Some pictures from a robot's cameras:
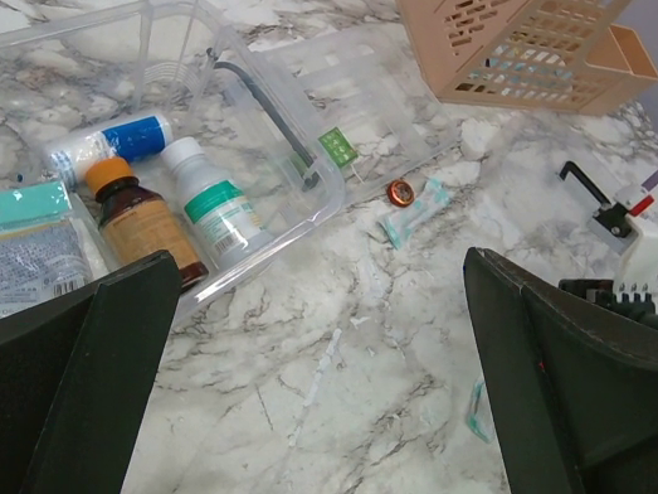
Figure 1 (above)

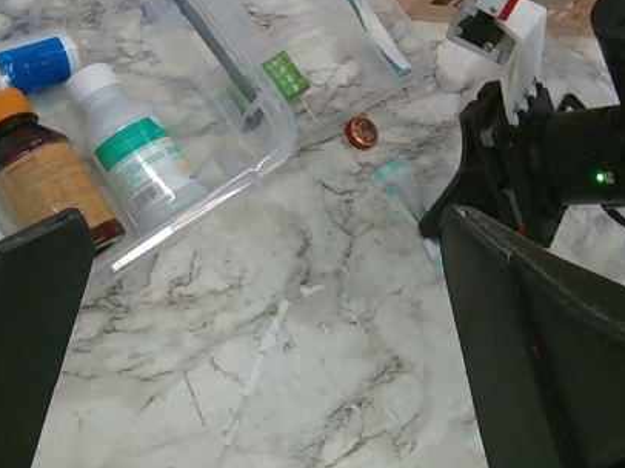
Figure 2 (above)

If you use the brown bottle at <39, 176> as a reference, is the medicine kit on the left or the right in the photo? Right
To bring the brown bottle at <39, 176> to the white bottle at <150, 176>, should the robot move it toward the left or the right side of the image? Right
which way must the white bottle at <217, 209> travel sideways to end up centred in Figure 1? Right
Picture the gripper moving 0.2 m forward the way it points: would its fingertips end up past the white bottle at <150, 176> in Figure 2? Yes
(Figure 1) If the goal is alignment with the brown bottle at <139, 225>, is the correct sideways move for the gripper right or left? Left
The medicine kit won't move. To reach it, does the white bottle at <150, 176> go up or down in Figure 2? Up
